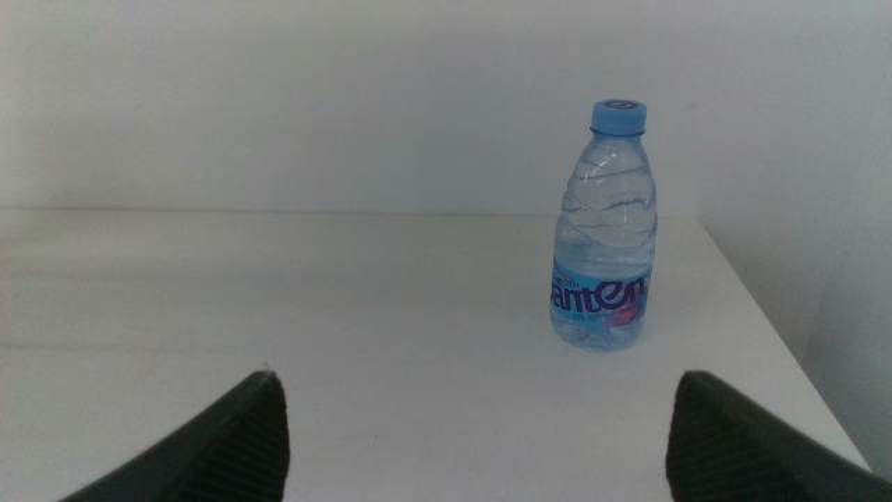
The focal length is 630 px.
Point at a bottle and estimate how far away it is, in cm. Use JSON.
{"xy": [605, 232], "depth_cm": 40.5}
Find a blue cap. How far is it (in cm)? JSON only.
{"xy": [618, 113], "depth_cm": 37.7}
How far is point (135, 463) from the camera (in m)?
0.08
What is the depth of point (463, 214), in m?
0.65
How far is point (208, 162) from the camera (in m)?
0.64
